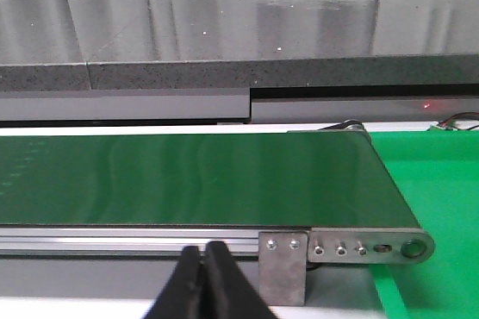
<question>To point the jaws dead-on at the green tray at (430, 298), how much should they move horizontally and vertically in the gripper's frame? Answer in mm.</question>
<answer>The gripper should go 165 millimeters to the right and 136 millimeters down.</answer>
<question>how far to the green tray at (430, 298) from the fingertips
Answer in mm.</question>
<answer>My estimate: 269 millimeters.</answer>
